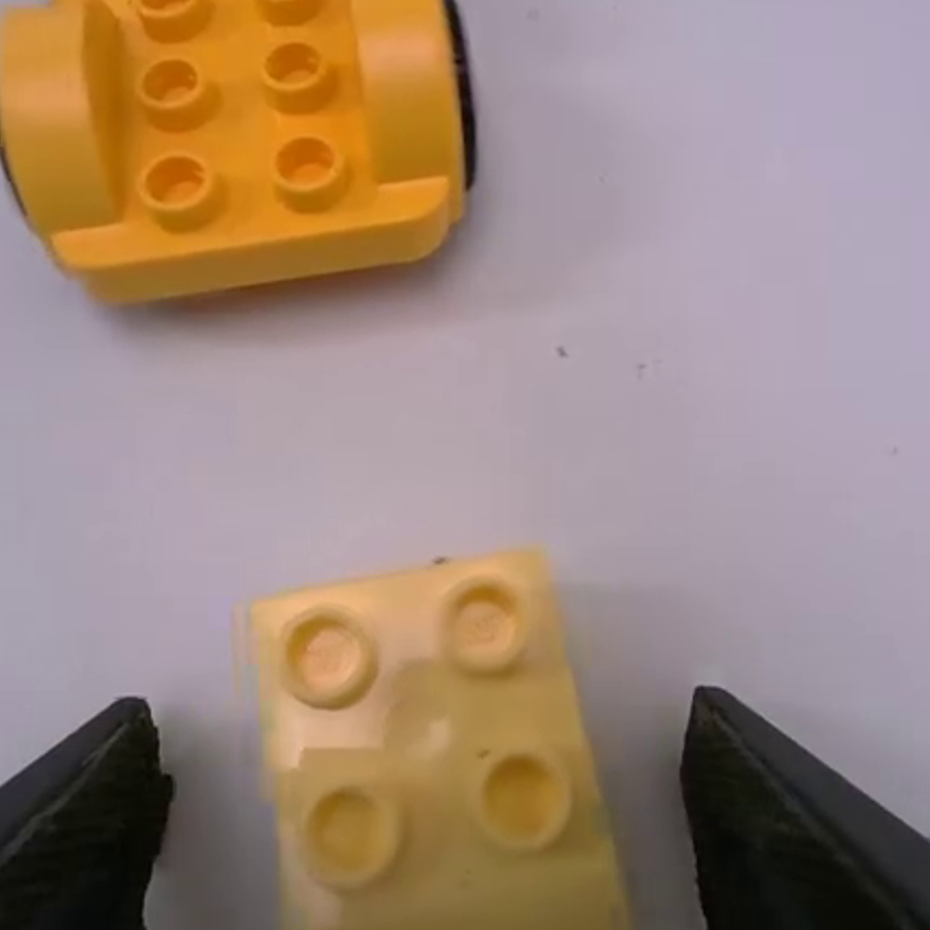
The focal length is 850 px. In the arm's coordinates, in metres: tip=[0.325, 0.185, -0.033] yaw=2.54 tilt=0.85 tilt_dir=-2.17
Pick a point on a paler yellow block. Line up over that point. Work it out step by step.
Paler yellow block: at (430, 777)
Where the gripper would land: (423, 743)
Offset right in the image: about 0.001 m
Offset up in the image: about -0.004 m
Image right, in the arm's axes = (cos(yaw), sin(yaw)) = (cos(2.54), sin(2.54)) = (-0.824, 0.566)
Image up, in the arm's axes = (-sin(yaw), cos(yaw)) = (-0.566, -0.824)
Move = offset right * image right + offset up * image up = 0.001 * (-0.824, 0.566) + (-0.004) * (-0.566, -0.824) = (0.001, 0.004) m
New position = tip + move = (0.325, 0.185) + (0.001, 0.004) = (0.326, 0.189) m
Distance to move = sqrt(0.001^2 + 0.004^2) = 0.004 m
Already lined up (within 0.02 m)? 0.004 < 0.02, so yes
